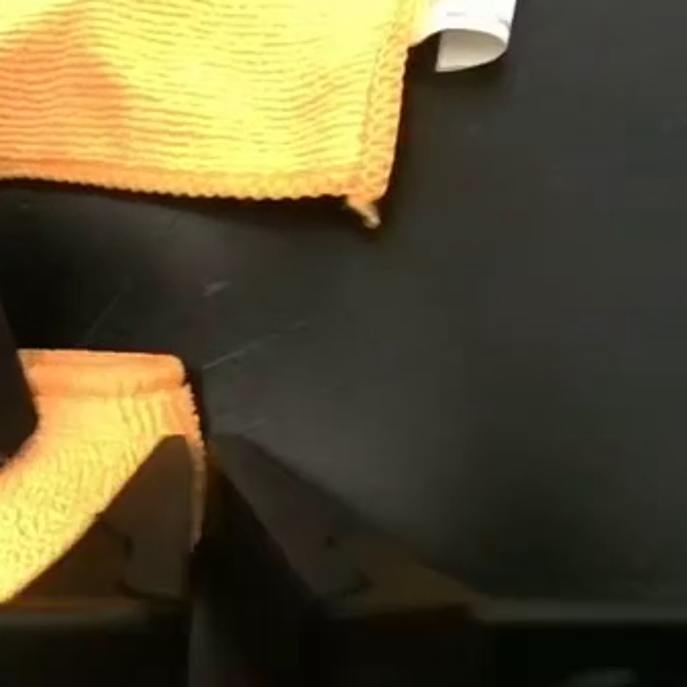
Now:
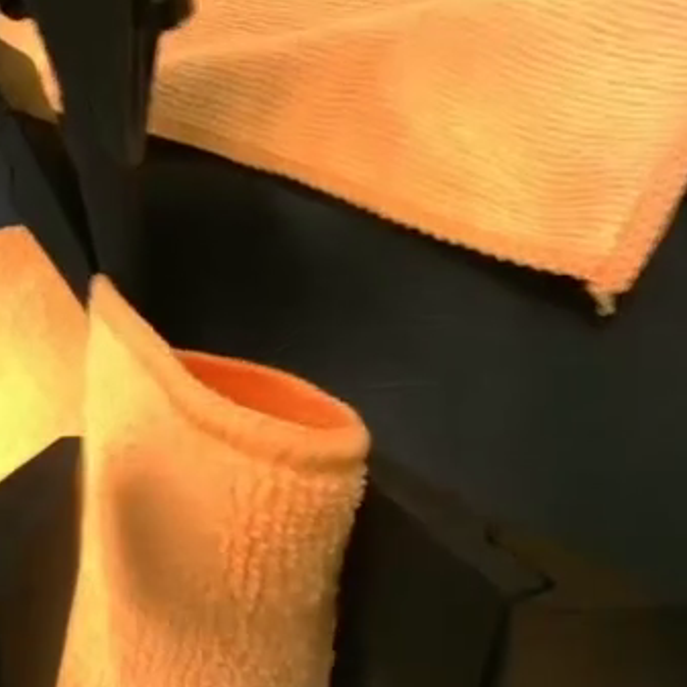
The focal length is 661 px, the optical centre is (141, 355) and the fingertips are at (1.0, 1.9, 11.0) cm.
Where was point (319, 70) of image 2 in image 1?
[23, 54]
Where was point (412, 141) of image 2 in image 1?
[138, 100]
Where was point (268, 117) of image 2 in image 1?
out of view
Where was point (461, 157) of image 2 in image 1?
[191, 102]
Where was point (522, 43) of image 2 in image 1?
out of view
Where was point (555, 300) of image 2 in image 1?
[324, 226]
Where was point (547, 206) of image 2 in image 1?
[288, 128]
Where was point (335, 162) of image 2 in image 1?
[69, 146]
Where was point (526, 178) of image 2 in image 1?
[261, 103]
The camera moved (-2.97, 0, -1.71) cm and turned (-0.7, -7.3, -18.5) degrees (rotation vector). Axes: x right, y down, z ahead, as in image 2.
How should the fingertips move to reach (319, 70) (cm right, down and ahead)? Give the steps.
In image 1: (23, 54)
Lens distortion: small
Without the rotation = (23, 54) rotated by (0.7, 7.3, 18.5) degrees = (209, 37)
Disparity in x = 209 - 319 = -110 px
Pixels from centre = 209 - 141 = 68 px
Depth = (focal length · move right - pixels from centre · move ahead) / disparity = (661 · (-2.97) - 68 · (-1.71)) / (-110) = (-1963.17 - (-116.28)) / (-110) = -1846.89 / (-110) = 16.8 cm
Right of the camera = (x - centre x) · depth / focal length = (319 - 141) · 16.8 / 661 = 4.5 cm
Down from the camera = (y - centre y) · depth / focal length = (70 - 355) · 16.8 / 661 = -7.2 cm
Offset = (right, down, depth) - fingertips = (4.5, -7.2, 16.8) - (1.0, 1.9, 11.0) = (3.5, -9.1, 5.8) cm
If I closed now, would that point be between the fingertips? no
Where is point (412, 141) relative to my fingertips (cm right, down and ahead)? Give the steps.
In image 1: (138, 100)
Lens distortion: small
Without the rotation = (138, 100) rotated by (0.7, 7.3, 18.5) degrees = (306, 113)
Disparity in x = 306 - 412 = -106 px
Pixels from centre = 306 - 141 = 165 px
Depth = (focal length · move right - pixels from centre · move ahead) / disparity = (661 · (-2.97) - 165 · (-1.71)) / (-106) = (-1963.17 - (-282.15)) / (-106) = -1681.02 / (-106) = 15.9 cm
Right of the camera = (x - centre x) · depth / focal length = (412 - 141) · 15.9 / 661 = 6.5 cm
Down from the camera = (y - centre y) · depth / focal length = (141 - 355) · 15.9 / 661 = -5.1 cm
Offset = (right, down, depth) - fingertips = (6.5, -5.1, 15.9) - (1.0, 1.9, 11.0) = (5.5, -7.0, 4.9) cm
If I closed now, would that point be between the fingertips? no
